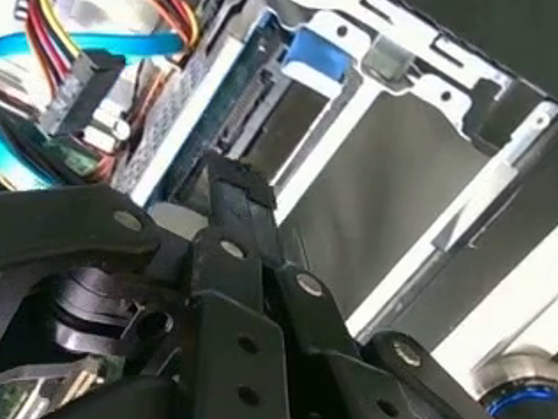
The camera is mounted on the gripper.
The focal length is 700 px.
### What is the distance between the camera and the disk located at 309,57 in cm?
19.5

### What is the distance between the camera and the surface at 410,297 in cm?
22.1

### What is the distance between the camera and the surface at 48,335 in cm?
10.3

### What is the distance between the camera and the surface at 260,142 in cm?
21.1

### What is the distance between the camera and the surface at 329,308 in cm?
12.7

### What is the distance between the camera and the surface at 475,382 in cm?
48.2

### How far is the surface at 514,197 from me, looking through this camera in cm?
20.5

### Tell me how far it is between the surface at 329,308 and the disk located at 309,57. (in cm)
9.0

